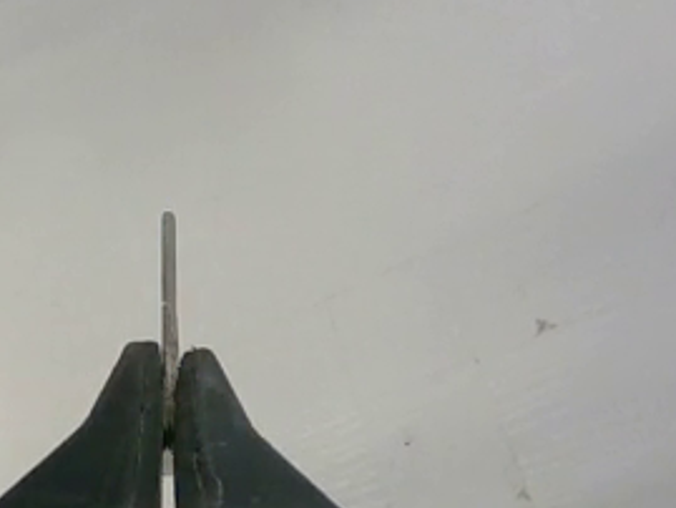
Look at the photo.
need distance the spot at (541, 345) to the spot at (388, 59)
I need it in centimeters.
They're about 15.1 cm apart.
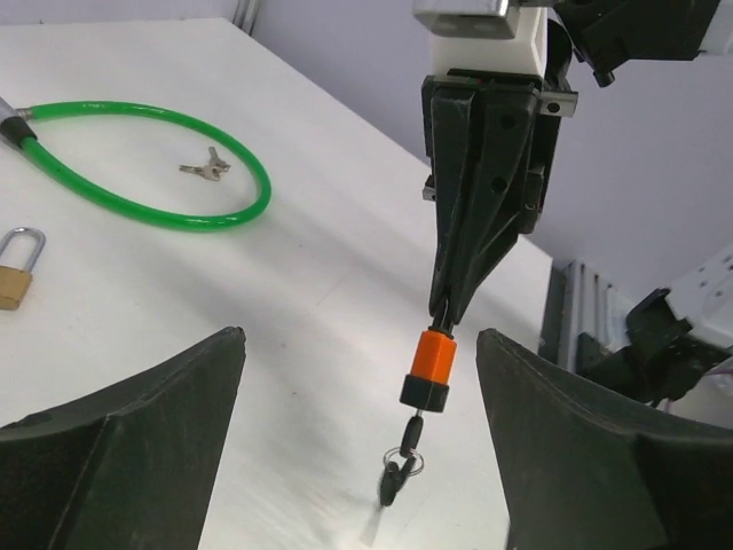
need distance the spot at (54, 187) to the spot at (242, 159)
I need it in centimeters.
They're about 19.7 cm apart.
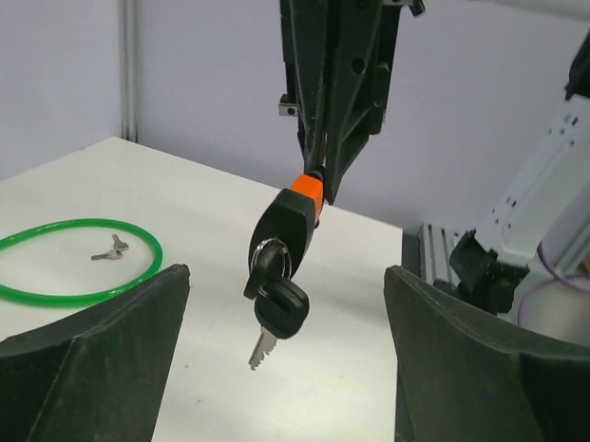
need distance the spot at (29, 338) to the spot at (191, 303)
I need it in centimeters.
They're about 42.6 cm apart.
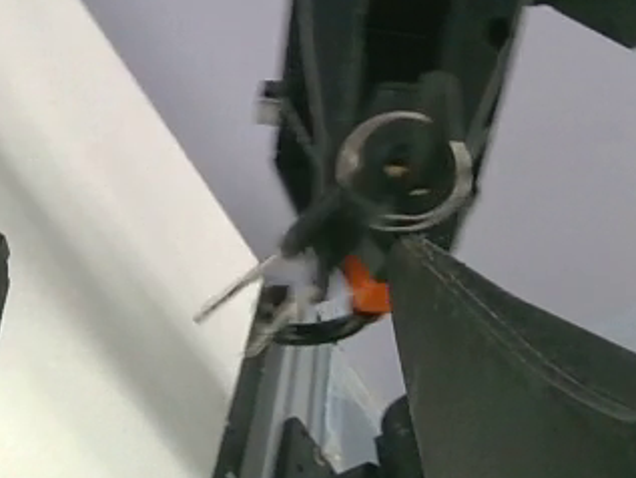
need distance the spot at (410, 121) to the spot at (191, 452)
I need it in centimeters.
They're about 37.0 cm apart.
